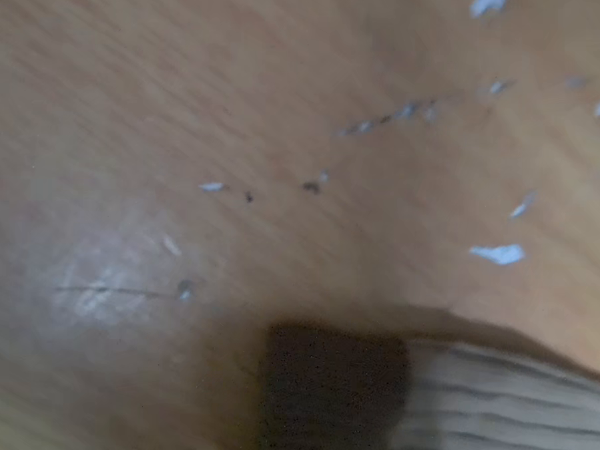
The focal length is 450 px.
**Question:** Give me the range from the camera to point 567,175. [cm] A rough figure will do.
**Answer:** Around 9 centimetres

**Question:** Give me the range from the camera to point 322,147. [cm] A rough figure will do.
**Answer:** Around 9 centimetres

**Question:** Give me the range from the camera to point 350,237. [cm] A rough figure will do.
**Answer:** Around 9 centimetres

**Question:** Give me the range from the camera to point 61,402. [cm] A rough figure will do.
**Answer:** Around 9 centimetres

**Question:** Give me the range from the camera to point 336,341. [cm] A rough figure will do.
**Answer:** Around 9 centimetres

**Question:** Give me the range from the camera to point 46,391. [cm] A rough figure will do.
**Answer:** Around 9 centimetres

